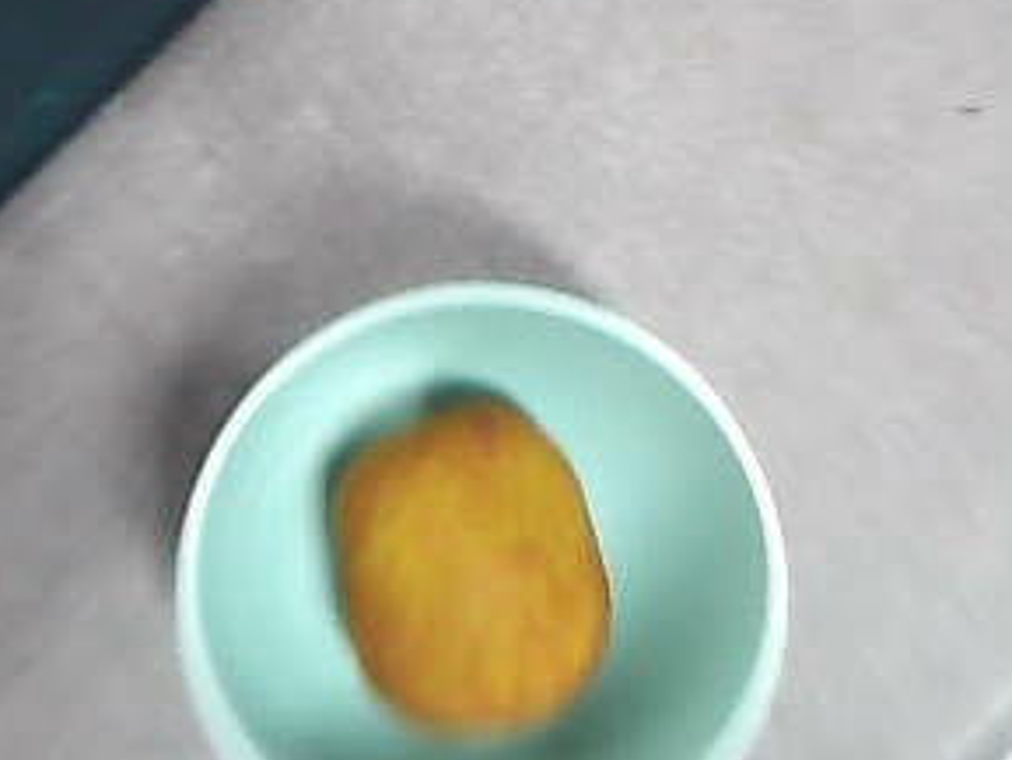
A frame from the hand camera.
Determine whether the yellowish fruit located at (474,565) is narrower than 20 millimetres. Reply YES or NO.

NO

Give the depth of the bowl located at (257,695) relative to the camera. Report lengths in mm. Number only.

327

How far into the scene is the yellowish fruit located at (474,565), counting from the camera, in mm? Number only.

324

